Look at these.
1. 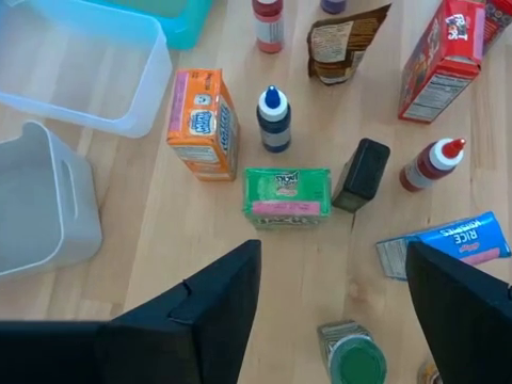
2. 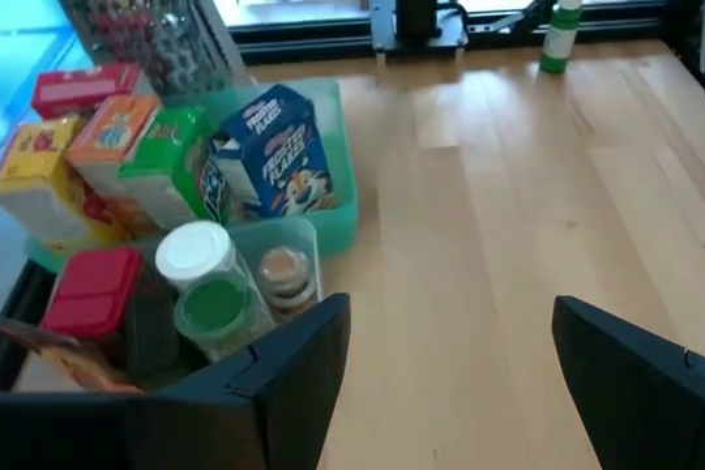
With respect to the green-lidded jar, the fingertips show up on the right side of the frame.
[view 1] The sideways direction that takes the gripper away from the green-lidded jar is left.
